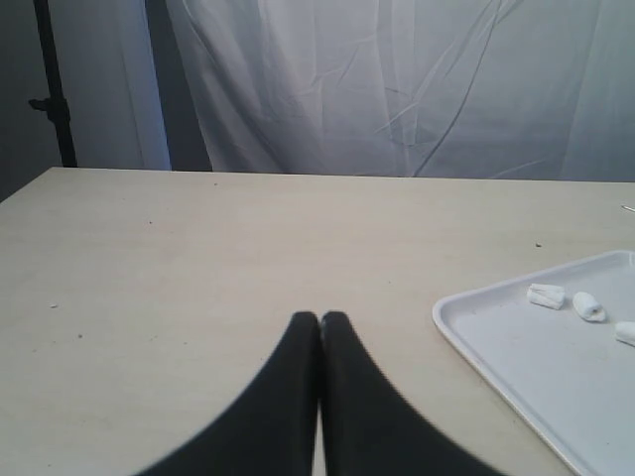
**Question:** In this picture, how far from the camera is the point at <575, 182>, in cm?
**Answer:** 67.3

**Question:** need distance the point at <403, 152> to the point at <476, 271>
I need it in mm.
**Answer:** 362

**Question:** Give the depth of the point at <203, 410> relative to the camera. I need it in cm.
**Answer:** 33.3

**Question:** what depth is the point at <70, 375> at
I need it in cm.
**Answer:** 36.0

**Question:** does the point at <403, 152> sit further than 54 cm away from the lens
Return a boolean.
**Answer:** True

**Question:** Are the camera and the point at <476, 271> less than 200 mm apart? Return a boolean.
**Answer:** False

